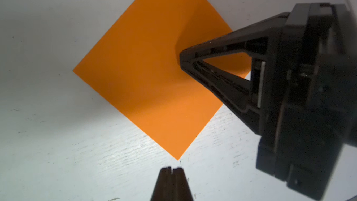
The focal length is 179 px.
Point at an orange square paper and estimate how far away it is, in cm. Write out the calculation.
Position in the image: (142, 66)
Edges: (124, 115), (216, 11)
Span in pixels = √((216 − 124)² + (115 − 11)²) = 139 px
Real span ≈ 11.9 cm
Depth = focal length × real span / span in pixels = 179 × 11.9 / 139 = 15.3 cm
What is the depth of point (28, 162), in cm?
14.2
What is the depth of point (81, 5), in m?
0.139
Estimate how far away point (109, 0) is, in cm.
14.3
